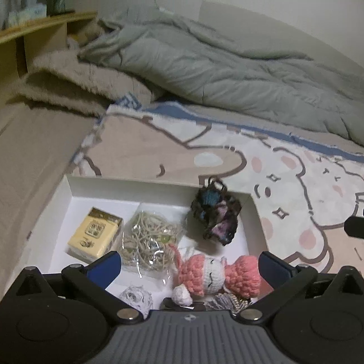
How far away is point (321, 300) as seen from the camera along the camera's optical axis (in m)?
0.05

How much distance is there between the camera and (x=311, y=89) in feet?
2.38

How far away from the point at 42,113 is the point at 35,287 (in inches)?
25.54

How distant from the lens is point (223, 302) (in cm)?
22.2

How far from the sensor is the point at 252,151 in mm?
490

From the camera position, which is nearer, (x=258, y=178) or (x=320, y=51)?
(x=258, y=178)

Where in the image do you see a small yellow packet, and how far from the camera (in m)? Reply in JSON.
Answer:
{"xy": [93, 236], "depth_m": 0.260}

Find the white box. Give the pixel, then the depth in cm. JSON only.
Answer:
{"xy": [159, 187], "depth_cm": 33.0}

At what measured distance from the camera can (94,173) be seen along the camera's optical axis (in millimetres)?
369

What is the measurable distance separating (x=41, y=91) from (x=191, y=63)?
48.8cm

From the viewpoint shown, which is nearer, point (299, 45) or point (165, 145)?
point (165, 145)

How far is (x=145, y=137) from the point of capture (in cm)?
47.3

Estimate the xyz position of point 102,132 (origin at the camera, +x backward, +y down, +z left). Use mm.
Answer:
(-438, -114, 177)

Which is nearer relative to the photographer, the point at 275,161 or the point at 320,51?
the point at 275,161

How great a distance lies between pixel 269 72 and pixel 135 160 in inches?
30.44

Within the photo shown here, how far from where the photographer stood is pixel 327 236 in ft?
1.13

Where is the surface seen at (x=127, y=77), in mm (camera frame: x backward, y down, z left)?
(-563, -318, 167)

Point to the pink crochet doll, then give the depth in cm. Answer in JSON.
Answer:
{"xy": [215, 275], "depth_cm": 22.6}

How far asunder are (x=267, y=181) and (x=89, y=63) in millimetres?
586

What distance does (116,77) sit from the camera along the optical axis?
0.55m
